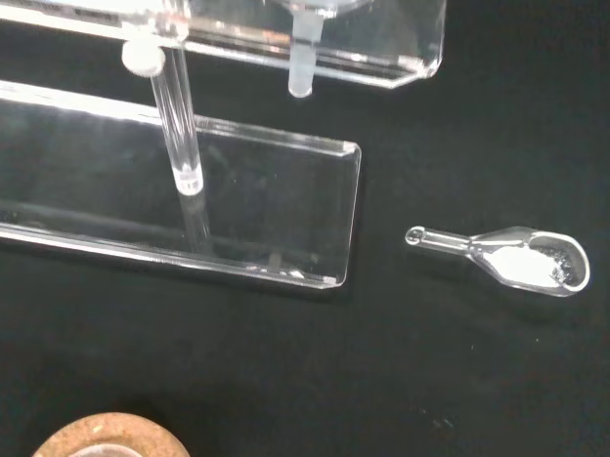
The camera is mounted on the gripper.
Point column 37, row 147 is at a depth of 35.8 centimeters.
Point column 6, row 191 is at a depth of 34.6 centimeters.
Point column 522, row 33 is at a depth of 43.2 centimeters.
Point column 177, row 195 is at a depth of 35.4 centimeters.
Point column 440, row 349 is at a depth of 33.5 centimeters.
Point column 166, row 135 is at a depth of 29.4 centimeters.
